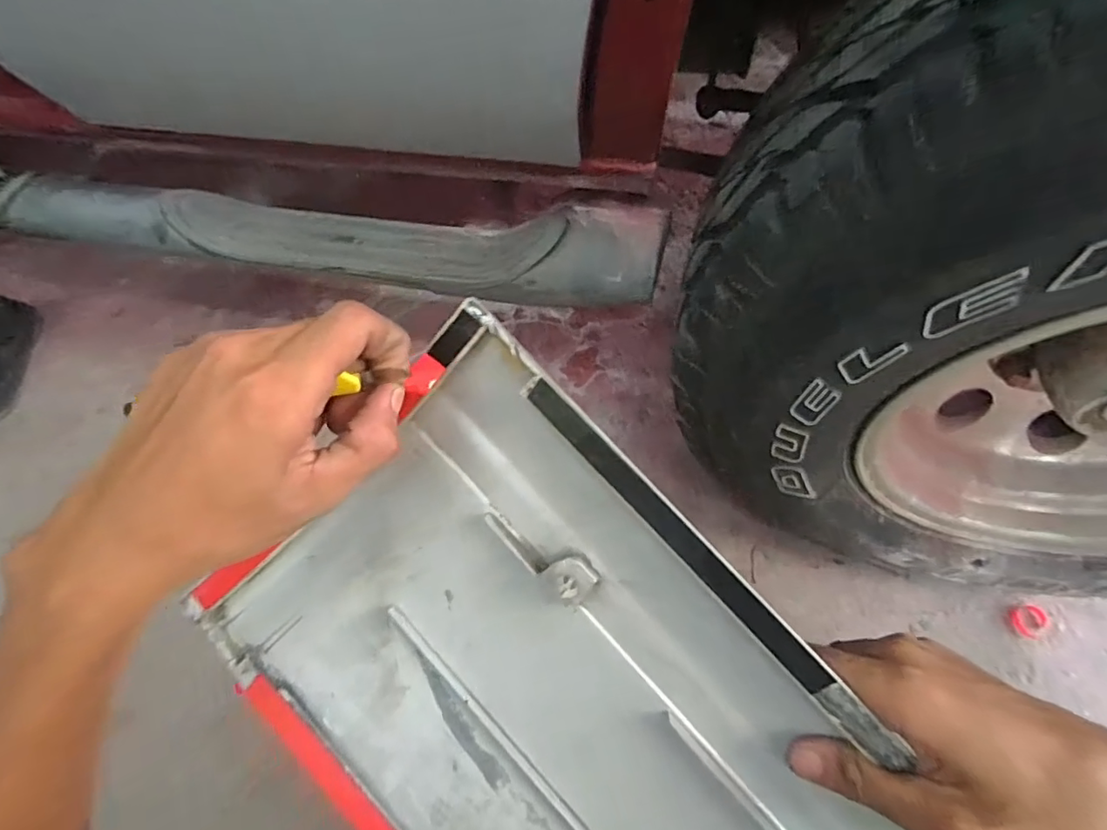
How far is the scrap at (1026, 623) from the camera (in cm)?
70.3
